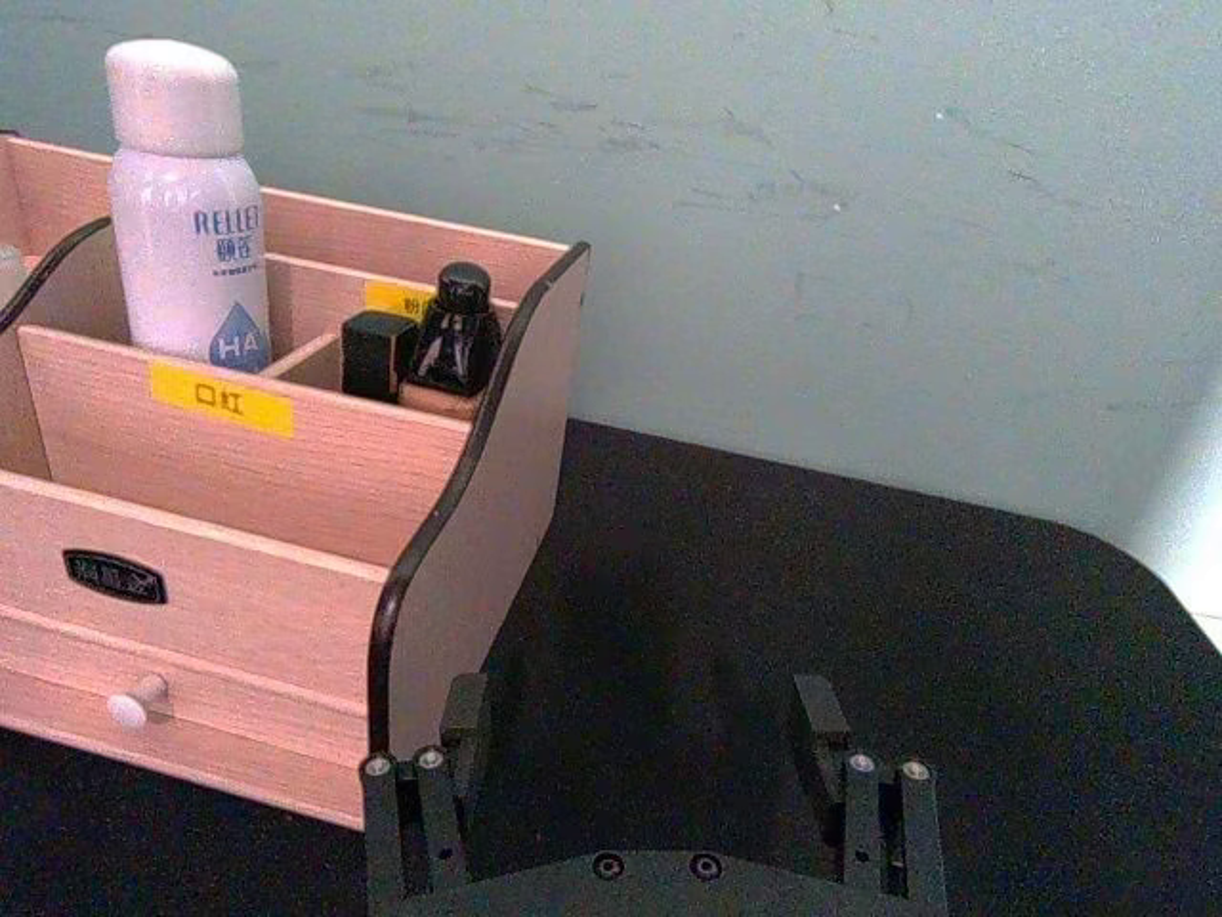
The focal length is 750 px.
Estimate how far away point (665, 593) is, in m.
0.34
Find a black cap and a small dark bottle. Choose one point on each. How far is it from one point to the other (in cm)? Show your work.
Black cap: at (377, 354), depth ~ 24.2 cm
Small dark bottle: at (453, 342), depth ~ 24.1 cm
Gap in the image plane ~ 2.5 cm
Depth gap = 24.2 - 24.1 = 0.1 cm
Total distance = sqrt(gap in the image plane**2 + depth gap**2) = sqrt(2.5**2 + 0.1**2) = 2.5 cm
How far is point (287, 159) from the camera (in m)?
0.44
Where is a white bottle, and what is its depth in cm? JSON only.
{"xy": [186, 213], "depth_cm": 22.9}
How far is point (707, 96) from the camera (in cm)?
38.9
